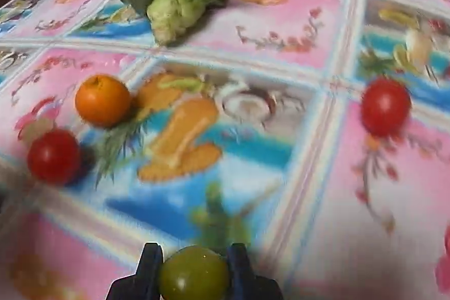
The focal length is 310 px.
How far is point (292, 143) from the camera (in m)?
0.161
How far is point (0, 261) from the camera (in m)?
0.144
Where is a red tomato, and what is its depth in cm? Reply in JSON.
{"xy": [53, 160], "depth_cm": 14.9}
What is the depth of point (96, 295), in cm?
12.7
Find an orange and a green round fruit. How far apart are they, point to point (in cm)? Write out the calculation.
Orange: at (104, 97), depth ≈ 17.4 cm
Green round fruit: at (194, 280), depth ≈ 9.6 cm
Gap across the image ≈ 9.2 cm
Depth gap = 17.4 − 9.6 = 7.8 cm
Distance = √(gap across the image² + depth gap²) = √(9.2² + 7.8²) = 12.1 cm
